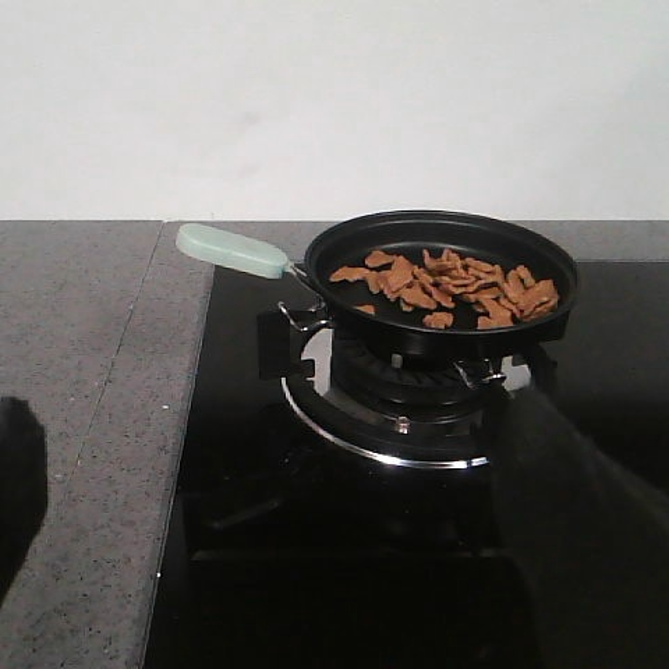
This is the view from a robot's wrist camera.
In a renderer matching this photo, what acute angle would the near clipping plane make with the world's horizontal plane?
56°
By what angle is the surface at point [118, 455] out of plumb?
90°
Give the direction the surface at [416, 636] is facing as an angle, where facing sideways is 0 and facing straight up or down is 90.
89°
